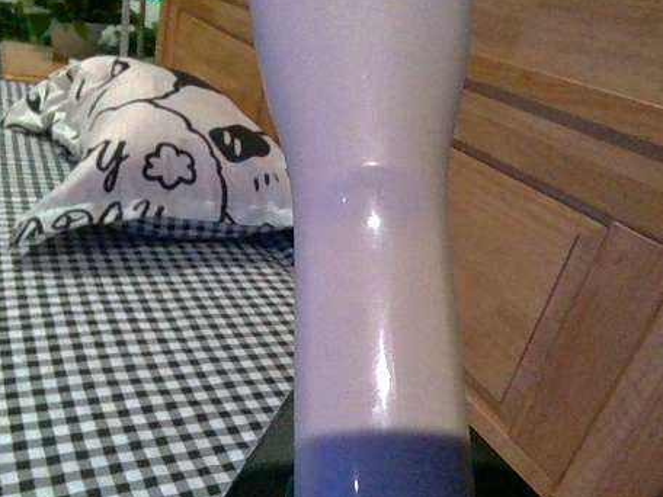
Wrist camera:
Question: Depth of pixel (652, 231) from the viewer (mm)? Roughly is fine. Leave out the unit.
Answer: 444

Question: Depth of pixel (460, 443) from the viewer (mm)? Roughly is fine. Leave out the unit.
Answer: 72

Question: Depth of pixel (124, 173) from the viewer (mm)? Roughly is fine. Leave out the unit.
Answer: 719

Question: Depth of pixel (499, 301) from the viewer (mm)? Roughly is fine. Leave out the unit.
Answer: 568

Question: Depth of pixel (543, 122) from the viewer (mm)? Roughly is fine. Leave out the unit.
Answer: 527

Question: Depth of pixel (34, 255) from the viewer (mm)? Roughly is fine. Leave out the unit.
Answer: 705

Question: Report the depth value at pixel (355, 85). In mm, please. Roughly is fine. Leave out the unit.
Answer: 88

